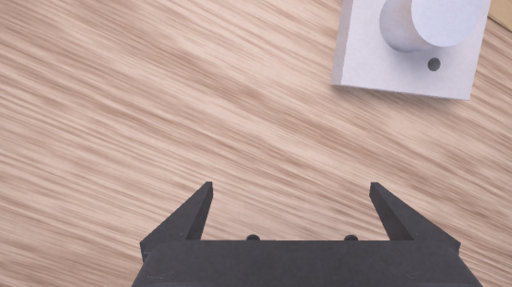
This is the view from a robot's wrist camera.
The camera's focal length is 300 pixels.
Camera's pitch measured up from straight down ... 12 deg
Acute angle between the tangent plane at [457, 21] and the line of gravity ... 90 deg
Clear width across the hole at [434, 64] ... 1.0cm
